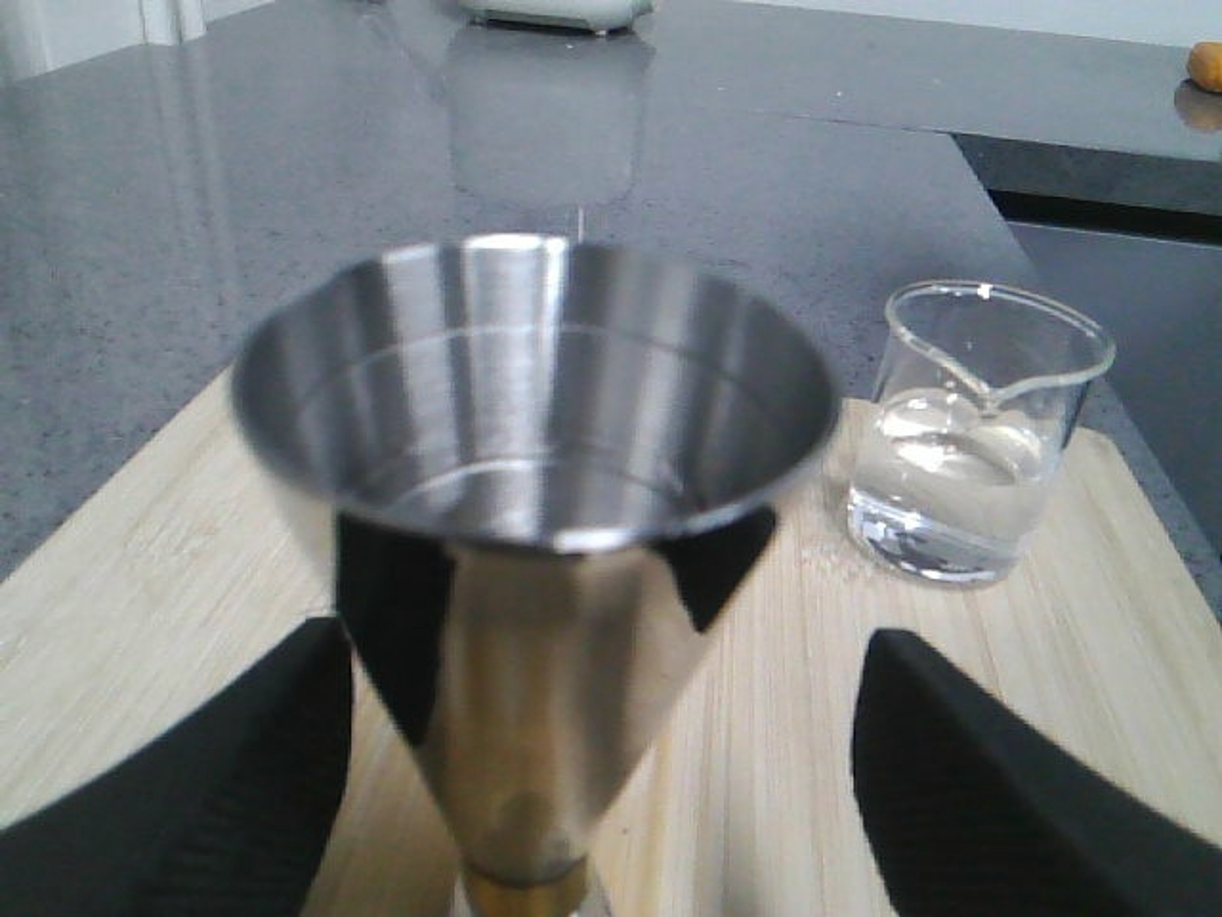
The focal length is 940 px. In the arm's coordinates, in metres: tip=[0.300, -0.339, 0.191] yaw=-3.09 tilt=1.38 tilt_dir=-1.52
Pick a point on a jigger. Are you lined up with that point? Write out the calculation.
Jigger: pixel (545, 518)
Spot straight below the gripper: (608, 688)
Error right in the image ≈ -0.008 m
Error up in the image ≈ 0.001 m
Image right, in the arm's axes = (cos(yaw), sin(yaw)) = (cos(-3.09), sin(-3.09)) = (-0.999, -0.052)
Image up, in the arm's axes = (-sin(yaw), cos(yaw)) = (0.052, -0.999)
Move = error right × image right + error up × image up = -0.008 × (-0.999, -0.052) + 0.001 × (0.052, -0.999) = (0.008, -0.001) m
Target = tip + move = (0.300, -0.339) + (0.008, -0.001) = (0.308, -0.340) m
Length of the move = √(0.008² + (-0.001)²) = 0.008 m
Lined up (within 0.02 m)? 0.008 < 0.02, so yes
